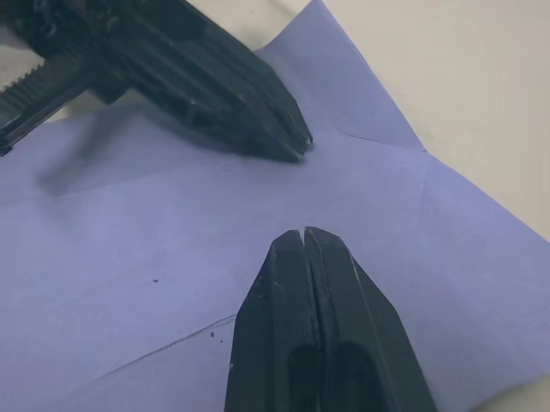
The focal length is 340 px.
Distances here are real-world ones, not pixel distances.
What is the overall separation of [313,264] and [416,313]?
0.131 ft

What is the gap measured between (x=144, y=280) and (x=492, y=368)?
0.303 ft

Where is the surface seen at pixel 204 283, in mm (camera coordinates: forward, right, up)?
(94, -20, -22)

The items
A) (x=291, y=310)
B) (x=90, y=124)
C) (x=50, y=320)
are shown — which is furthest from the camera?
(x=90, y=124)

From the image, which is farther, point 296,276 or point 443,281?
point 443,281

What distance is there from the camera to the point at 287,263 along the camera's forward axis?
72 mm

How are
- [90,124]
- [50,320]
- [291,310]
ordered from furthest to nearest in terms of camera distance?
[90,124], [50,320], [291,310]

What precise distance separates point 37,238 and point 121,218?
0.02 m

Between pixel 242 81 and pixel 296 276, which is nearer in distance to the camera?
pixel 296 276

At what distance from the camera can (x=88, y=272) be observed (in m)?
0.10

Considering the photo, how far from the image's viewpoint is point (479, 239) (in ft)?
0.32

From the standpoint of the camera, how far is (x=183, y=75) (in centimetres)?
10.1

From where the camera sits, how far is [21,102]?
95 mm

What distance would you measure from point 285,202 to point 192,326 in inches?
1.90

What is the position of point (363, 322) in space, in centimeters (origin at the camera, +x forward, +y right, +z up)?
(6.1, 1.6, -2.2)

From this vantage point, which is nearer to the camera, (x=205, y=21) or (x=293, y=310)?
(x=293, y=310)

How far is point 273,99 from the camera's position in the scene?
0.354ft

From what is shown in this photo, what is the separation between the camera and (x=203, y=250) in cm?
10.0

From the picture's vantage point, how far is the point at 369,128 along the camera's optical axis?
0.13m

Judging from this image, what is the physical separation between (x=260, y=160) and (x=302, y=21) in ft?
0.23

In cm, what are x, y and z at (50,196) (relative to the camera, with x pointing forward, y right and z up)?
(10.6, -7.2, 0.2)

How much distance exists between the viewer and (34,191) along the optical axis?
10.6 centimetres

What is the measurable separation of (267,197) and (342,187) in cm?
2.6
